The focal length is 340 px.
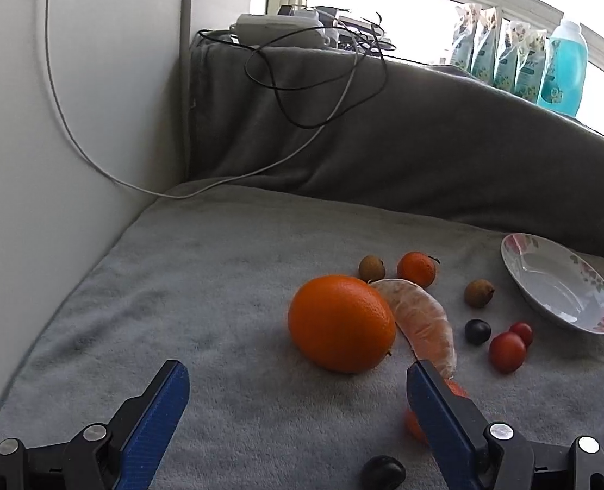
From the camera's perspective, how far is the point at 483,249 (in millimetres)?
371

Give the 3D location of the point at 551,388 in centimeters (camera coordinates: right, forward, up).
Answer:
(20.8, 20.1, -11.2)

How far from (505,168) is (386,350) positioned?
14.17 inches

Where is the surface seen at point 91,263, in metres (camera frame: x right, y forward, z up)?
(-0.209, 0.285, -0.014)

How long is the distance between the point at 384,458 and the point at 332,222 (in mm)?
269

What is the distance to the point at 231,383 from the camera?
0.656 feet

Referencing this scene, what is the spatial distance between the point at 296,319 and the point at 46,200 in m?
0.22

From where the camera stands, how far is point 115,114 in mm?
289

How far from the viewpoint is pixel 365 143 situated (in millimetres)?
427

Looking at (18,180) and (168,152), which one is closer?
(18,180)

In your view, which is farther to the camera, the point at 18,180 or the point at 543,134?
the point at 543,134

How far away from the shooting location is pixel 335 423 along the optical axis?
0.599ft

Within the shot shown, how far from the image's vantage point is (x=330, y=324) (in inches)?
7.86

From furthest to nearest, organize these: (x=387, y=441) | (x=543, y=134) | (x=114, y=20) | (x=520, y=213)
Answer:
(x=520, y=213) > (x=543, y=134) > (x=114, y=20) > (x=387, y=441)

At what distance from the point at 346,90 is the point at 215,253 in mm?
259

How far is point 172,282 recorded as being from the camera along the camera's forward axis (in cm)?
27.8

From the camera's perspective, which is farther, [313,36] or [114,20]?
[313,36]

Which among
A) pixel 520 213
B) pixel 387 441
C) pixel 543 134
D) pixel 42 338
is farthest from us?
pixel 520 213

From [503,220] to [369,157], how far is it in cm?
23.0

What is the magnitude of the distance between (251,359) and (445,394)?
0.16 m

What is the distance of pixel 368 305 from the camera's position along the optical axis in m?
0.21

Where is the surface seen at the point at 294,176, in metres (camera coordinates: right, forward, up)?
(-0.010, 0.462, 0.096)

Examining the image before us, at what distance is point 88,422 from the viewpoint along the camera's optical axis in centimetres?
15.6
